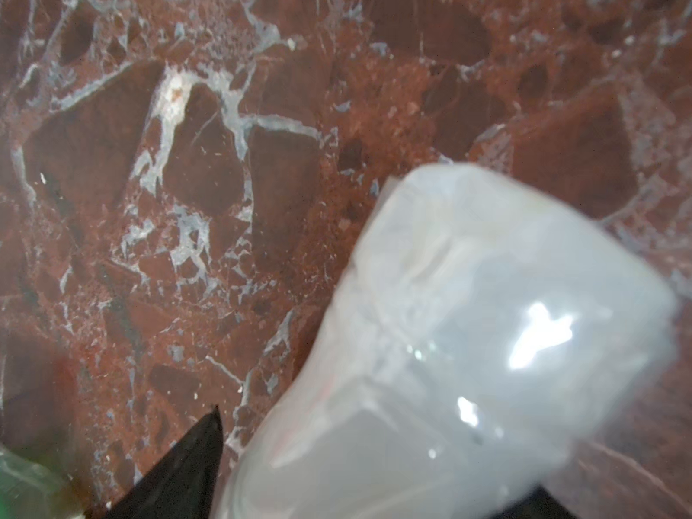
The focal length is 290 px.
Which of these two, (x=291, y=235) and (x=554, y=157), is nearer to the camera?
(x=554, y=157)

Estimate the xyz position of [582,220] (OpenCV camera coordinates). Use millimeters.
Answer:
(70, -11, 90)

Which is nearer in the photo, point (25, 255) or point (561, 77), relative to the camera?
point (561, 77)

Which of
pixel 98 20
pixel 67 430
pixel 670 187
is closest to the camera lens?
pixel 670 187

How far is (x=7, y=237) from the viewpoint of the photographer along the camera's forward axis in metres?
0.15

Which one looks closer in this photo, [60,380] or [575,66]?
[575,66]

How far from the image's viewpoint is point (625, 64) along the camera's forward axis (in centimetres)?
8.6

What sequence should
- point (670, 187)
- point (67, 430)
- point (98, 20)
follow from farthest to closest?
point (67, 430) → point (98, 20) → point (670, 187)

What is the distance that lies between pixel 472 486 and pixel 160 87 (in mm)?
176

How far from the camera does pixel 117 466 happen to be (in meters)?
0.14

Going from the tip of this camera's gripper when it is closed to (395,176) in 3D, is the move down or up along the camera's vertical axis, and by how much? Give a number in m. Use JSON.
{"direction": "up", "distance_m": 0.078}

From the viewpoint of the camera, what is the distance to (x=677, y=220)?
8.5 centimetres

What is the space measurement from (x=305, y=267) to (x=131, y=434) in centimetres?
12.0

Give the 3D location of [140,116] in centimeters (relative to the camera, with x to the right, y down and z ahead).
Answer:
(-9.1, -5.9, 12.4)

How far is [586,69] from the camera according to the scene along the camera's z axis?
3.46 inches

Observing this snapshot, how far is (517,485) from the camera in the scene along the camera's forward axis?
65 mm

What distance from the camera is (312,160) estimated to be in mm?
108

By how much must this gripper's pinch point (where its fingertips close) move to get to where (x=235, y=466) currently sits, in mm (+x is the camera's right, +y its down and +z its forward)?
(-42, 32, 28)

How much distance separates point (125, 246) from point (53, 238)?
1.87 inches

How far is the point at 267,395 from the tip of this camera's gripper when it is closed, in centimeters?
3.6

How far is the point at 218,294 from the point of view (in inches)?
4.73

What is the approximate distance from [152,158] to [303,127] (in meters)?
0.07

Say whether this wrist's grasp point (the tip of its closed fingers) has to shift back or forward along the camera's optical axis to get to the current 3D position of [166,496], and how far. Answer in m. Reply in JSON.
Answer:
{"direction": "back", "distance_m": 0.032}

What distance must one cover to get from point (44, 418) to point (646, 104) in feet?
0.93

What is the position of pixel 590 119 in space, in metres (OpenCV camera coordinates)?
(0.070, -0.038, 0.088)

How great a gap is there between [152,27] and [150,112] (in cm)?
3.3

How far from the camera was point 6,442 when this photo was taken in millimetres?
159
